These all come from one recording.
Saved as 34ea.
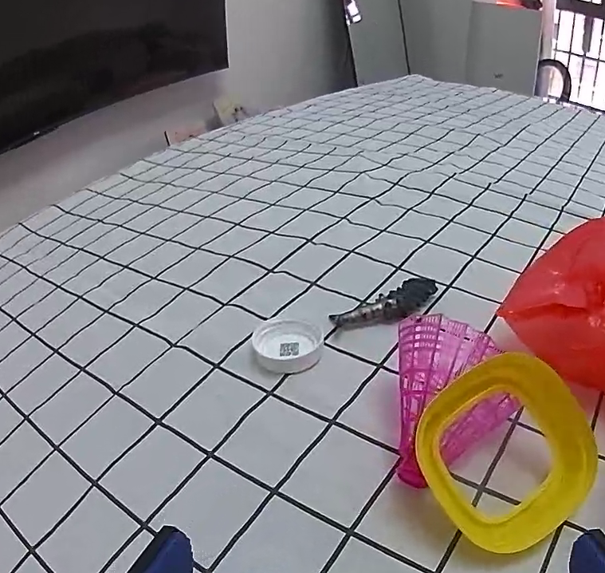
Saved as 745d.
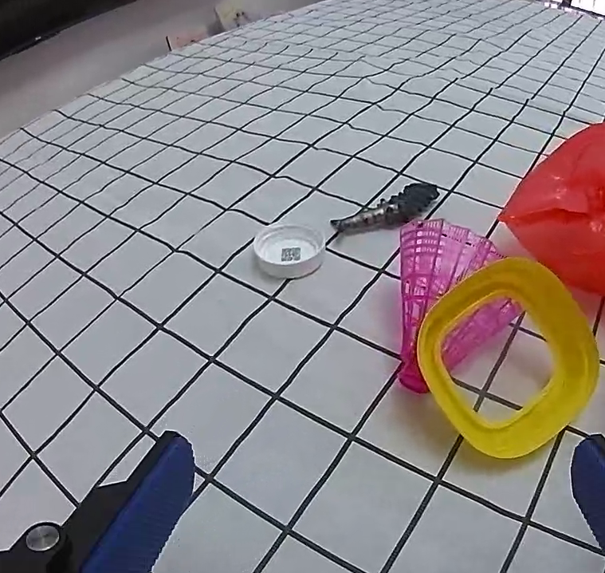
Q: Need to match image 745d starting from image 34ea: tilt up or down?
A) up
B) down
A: B)
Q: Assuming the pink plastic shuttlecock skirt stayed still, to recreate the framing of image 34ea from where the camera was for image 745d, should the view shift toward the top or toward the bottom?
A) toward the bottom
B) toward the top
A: B)
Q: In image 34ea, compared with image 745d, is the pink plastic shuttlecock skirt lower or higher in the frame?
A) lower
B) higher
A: A)
